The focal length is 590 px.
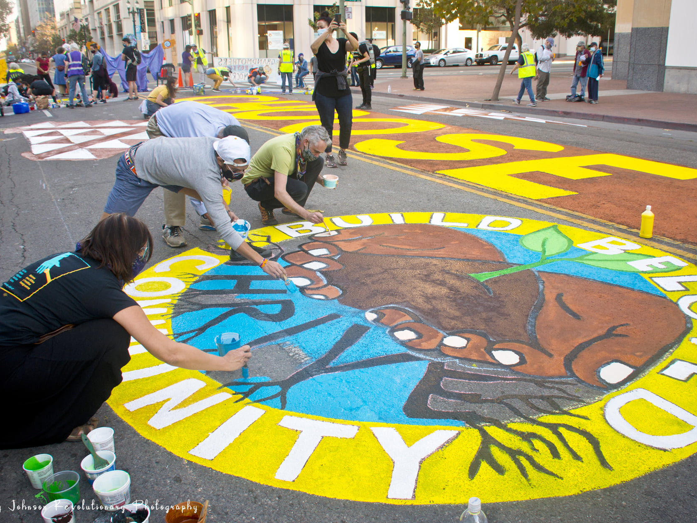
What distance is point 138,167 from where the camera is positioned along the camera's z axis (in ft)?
15.4

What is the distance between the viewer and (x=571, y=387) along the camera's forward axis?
316 cm

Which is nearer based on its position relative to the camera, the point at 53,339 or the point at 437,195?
the point at 53,339

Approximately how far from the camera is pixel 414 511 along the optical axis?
2354 mm

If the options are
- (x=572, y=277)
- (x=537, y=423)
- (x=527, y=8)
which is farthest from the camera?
(x=527, y=8)

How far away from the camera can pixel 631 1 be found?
2418cm

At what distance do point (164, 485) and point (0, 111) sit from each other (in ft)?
56.0

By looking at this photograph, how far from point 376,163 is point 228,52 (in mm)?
42372

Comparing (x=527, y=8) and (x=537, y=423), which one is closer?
(x=537, y=423)

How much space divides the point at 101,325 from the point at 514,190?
18.8 ft

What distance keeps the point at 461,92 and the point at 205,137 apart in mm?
17864

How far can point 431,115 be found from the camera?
15059mm

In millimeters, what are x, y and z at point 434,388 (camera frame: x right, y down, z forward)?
(467, 686, 3170)

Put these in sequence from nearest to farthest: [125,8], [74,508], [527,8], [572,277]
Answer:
[74,508], [572,277], [527,8], [125,8]

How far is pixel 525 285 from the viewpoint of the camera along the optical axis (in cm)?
447

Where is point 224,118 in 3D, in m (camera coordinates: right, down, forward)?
(-1.13, -1.30, 5.46)

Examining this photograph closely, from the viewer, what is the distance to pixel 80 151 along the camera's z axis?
1046cm

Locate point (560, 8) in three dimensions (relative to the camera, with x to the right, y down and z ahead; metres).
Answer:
(13.27, -15.75, 36.39)

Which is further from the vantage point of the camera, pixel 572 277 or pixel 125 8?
pixel 125 8

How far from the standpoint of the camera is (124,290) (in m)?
4.70

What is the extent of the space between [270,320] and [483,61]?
1689 inches

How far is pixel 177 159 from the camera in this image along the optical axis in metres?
4.48

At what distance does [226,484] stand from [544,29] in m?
47.6
